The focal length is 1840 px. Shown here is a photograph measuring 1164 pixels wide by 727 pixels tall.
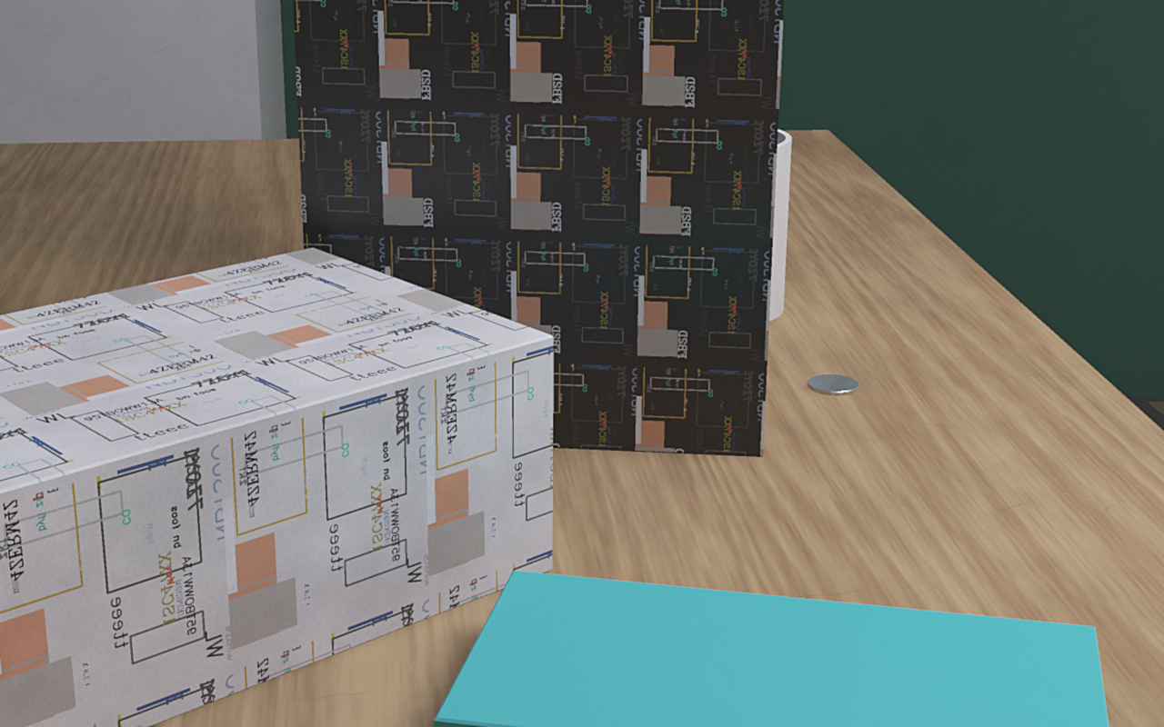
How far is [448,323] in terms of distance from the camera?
66.6cm

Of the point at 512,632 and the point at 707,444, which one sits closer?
the point at 512,632

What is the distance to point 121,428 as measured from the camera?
567 mm

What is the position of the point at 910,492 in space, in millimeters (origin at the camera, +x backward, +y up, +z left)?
(-759, -53, -135)

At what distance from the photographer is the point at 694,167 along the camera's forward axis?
0.752 metres

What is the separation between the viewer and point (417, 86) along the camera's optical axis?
0.751 metres

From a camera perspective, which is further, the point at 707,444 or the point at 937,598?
the point at 707,444

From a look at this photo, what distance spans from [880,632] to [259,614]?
0.201 meters

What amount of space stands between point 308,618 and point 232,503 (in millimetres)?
56

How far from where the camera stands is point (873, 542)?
712 mm

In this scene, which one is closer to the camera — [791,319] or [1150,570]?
[1150,570]

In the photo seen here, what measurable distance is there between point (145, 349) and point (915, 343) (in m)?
0.439

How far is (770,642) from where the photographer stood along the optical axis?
586 millimetres

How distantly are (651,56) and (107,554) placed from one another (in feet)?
1.018

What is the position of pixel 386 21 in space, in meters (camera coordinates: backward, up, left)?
(-0.743, 0.138, 0.079)

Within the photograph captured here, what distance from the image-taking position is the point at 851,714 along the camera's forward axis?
0.544 m

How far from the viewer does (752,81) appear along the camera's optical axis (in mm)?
738

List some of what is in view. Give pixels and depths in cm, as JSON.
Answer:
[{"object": "coin", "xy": [833, 384], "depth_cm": 87.2}]
